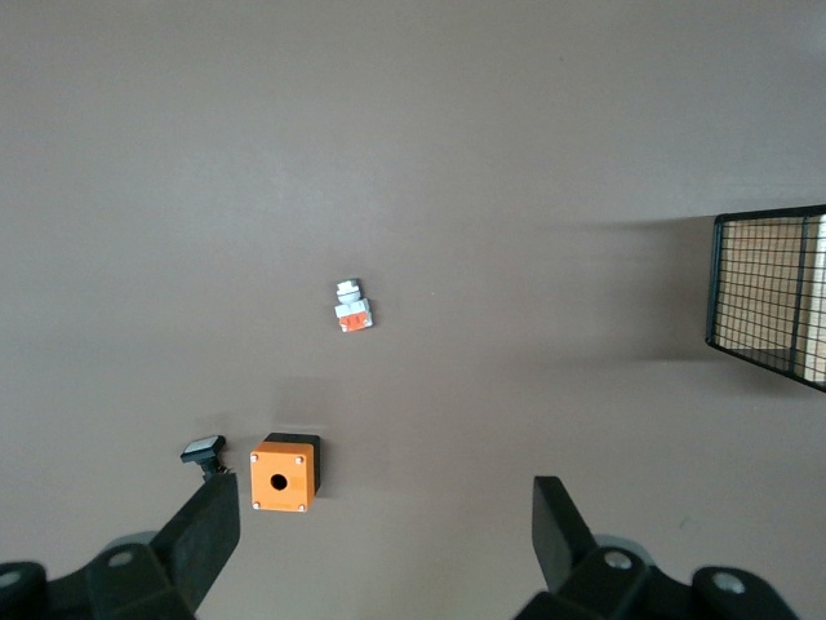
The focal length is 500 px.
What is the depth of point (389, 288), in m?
0.64
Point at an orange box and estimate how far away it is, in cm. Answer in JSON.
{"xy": [285, 472], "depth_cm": 61.9}
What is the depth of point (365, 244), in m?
0.63
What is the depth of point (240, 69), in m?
0.61
